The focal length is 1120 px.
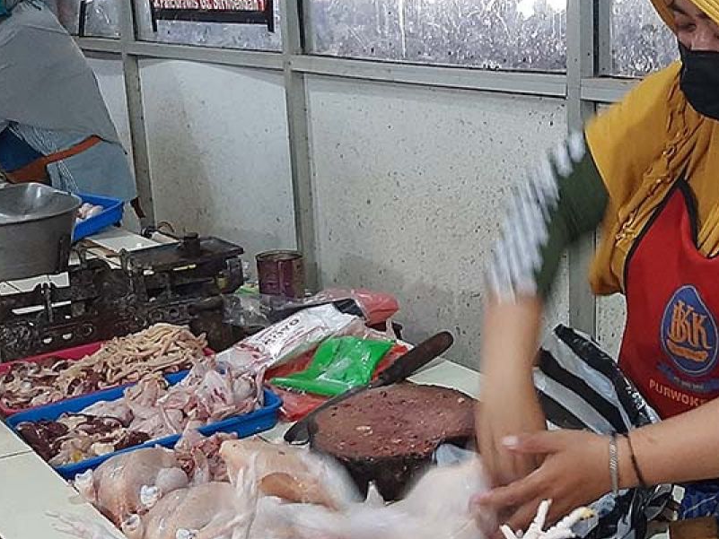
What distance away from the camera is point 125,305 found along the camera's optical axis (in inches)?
105

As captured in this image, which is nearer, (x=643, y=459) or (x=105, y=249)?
(x=643, y=459)

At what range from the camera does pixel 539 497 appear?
4.70 feet

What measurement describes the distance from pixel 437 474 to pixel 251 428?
2.22ft

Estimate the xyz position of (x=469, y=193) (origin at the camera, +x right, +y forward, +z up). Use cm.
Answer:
(37, 371, 25)

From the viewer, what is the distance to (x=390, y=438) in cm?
181

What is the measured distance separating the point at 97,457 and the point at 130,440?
0.08m

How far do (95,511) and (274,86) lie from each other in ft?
10.5

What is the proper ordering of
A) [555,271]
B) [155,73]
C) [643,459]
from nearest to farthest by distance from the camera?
[643,459]
[555,271]
[155,73]

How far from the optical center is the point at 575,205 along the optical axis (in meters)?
1.80

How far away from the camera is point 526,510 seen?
145 centimetres

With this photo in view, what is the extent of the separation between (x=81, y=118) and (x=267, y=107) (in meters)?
0.81

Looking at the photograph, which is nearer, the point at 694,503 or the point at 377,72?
the point at 694,503

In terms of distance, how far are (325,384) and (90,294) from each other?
2.23 ft

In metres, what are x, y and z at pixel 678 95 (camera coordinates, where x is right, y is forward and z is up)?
(0.50, 1.75, 0.28)

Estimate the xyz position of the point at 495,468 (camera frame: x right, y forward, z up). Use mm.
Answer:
(188, 1538, -277)

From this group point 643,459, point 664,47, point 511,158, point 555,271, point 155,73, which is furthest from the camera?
point 155,73

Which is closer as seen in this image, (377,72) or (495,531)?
(495,531)

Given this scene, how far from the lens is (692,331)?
5.49ft

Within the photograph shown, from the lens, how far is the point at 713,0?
1484 millimetres

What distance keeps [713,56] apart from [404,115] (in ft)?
8.15

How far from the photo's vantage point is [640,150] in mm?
1780

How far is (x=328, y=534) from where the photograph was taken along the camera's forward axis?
4.91ft
